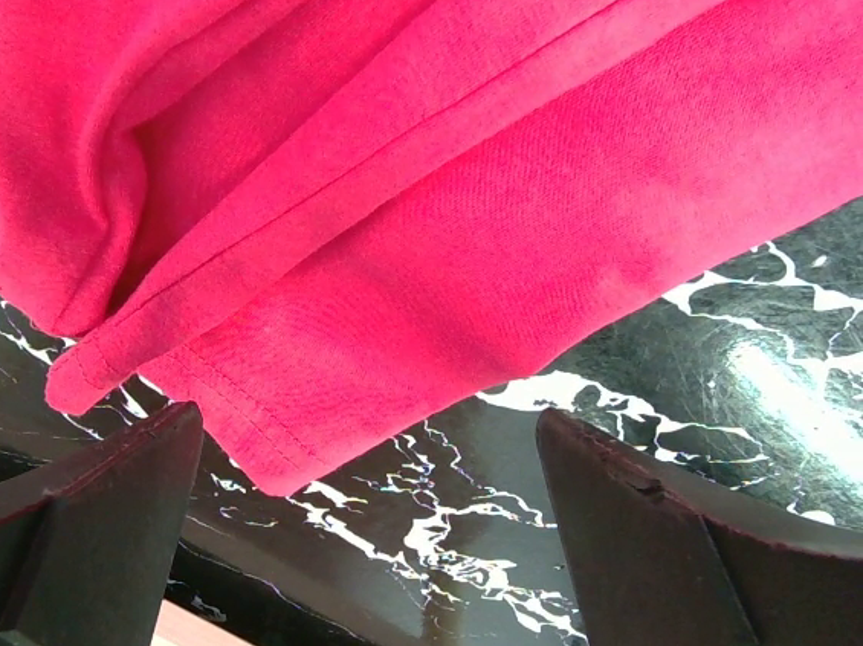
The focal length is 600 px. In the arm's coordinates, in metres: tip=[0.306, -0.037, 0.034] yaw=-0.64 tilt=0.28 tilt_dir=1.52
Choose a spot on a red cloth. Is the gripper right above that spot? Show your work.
Red cloth: at (332, 203)
Where the gripper would land: (381, 374)
Error right in the picture ~ -0.010 m
Error up in the picture ~ 0.054 m
Picture right, in the arm's axes = (cos(yaw), sin(yaw)) = (cos(-0.64), sin(-0.64)) = (0.802, -0.597)
Picture up, in the arm's axes = (-sin(yaw), cos(yaw)) = (0.597, 0.802)
Move = error right * picture right + error up * picture up = -0.010 * (0.802, -0.597) + 0.054 * (0.597, 0.802) = (0.024, 0.049) m
Target = tip + move = (0.306, -0.037) + (0.024, 0.049) = (0.330, 0.012) m
Length of the move = sqrt(0.024**2 + 0.049**2) = 0.055 m
Lined up (within 0.02 m)? 0.055 >= 0.02, so no
